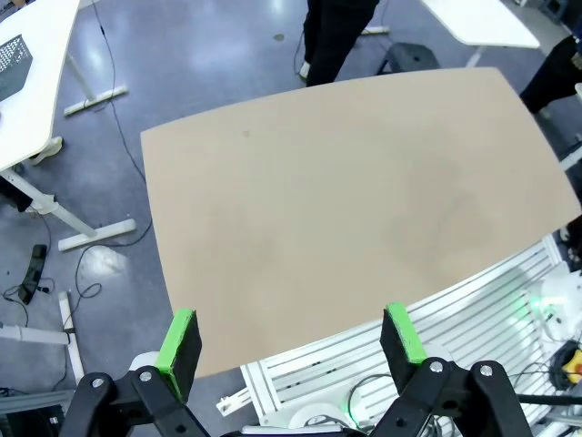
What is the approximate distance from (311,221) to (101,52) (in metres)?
2.495

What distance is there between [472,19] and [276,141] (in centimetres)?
109.0

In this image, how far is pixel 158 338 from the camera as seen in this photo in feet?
4.641

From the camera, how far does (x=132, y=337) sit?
140.4 cm

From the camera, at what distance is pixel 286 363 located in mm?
728

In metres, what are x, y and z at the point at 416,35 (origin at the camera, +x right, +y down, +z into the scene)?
(1.045, -1.543, 2.258)

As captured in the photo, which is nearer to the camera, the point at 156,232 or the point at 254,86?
the point at 156,232

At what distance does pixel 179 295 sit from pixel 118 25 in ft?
8.962

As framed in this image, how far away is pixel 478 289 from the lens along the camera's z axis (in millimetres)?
803

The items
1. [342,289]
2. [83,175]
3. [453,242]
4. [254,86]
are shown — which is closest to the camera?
[342,289]

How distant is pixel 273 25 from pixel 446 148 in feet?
6.533

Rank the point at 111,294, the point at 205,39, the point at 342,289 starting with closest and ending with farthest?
the point at 342,289, the point at 111,294, the point at 205,39

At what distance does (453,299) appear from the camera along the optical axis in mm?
791

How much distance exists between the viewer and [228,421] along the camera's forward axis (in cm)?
129.6

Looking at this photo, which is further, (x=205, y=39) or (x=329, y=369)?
(x=205, y=39)

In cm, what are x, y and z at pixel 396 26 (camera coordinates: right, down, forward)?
(87.8, -162.6, 228.3)

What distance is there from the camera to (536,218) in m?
0.737

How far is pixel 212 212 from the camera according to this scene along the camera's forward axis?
703 millimetres

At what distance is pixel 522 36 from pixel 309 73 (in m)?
1.128

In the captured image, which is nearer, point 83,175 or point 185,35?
point 83,175

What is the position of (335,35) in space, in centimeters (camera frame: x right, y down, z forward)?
(19.8, -82.4, 126.7)

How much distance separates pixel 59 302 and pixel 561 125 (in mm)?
3849

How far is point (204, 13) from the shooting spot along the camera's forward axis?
2.250 m
